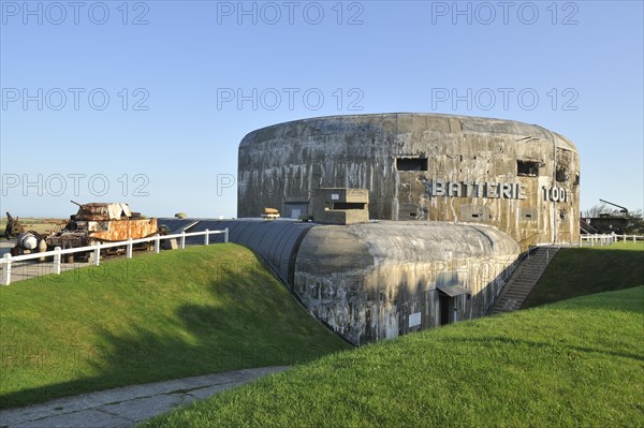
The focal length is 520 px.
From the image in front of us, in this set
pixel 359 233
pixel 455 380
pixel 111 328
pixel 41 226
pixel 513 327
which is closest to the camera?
pixel 455 380

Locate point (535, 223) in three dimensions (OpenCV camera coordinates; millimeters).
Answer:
(15377, 697, 37500)

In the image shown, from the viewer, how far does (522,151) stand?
37031 mm

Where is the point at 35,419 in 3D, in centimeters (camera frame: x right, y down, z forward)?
(-493, 355, 895)

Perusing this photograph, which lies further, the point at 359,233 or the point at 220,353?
the point at 359,233

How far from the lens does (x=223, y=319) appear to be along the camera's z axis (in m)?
17.0

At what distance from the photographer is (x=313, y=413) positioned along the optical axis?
661 centimetres

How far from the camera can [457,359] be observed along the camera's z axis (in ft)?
27.8

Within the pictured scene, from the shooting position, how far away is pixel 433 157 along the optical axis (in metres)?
35.3

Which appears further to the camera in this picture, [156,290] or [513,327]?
[156,290]

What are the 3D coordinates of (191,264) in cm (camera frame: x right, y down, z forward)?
(-473, 183, 1883)

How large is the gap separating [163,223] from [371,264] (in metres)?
17.5

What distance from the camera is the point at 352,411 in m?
6.64

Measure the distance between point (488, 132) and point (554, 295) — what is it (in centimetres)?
1282

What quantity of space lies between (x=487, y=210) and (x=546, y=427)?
30654 millimetres

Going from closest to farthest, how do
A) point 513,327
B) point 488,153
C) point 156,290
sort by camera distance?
1. point 513,327
2. point 156,290
3. point 488,153

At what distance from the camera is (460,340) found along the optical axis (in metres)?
9.83

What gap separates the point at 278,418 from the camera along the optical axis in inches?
256

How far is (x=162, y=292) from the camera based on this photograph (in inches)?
649

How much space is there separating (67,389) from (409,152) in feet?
92.7

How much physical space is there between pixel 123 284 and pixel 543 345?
1174cm

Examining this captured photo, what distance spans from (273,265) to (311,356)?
579 centimetres

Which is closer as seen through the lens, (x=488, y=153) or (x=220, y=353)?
(x=220, y=353)
